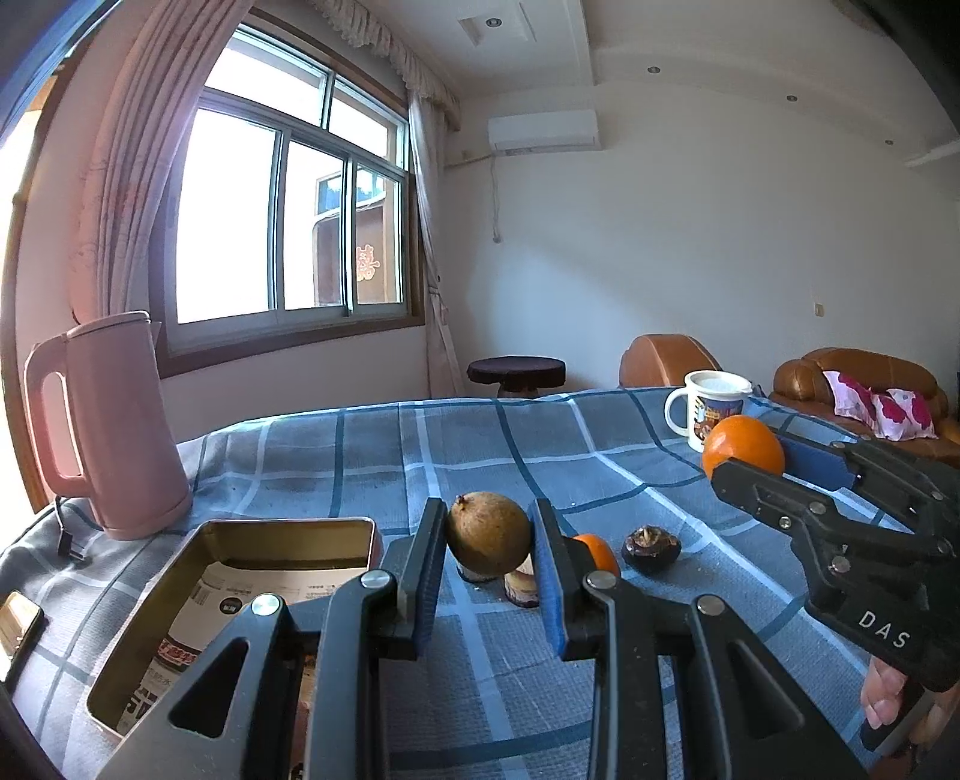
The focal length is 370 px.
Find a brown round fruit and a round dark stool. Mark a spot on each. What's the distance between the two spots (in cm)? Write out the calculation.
Brown round fruit: pixel (488, 531), depth ≈ 10.3 cm
Round dark stool: pixel (521, 377), depth ≈ 218.4 cm
Offset in the image plane ≈ 33.7 cm
Depth offset = 218.4 − 10.3 = 208.1 cm
Distance = √(offset in the image plane² + depth offset²) = √(33.7² + 208.1²) = 210.8 cm
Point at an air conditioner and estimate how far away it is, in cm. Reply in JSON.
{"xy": [558, 131], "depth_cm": 195.9}
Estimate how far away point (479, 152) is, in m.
2.295
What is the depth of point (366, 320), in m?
1.882
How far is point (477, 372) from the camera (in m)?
2.230
